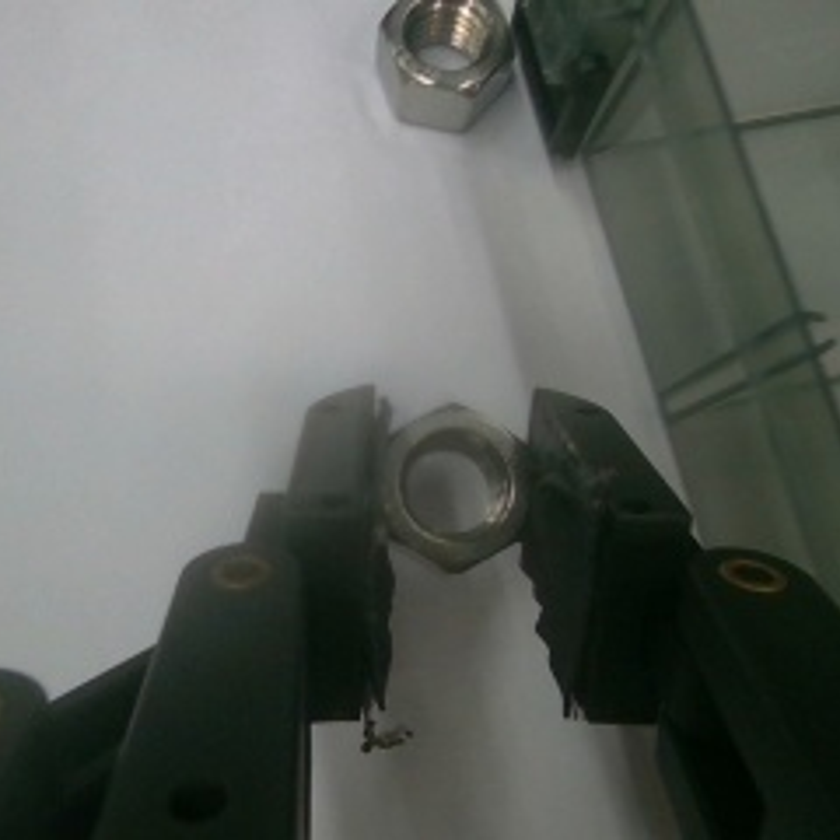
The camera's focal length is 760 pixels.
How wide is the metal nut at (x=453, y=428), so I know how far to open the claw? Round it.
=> 2 centimeters
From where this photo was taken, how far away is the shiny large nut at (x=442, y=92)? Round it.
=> 13 centimeters
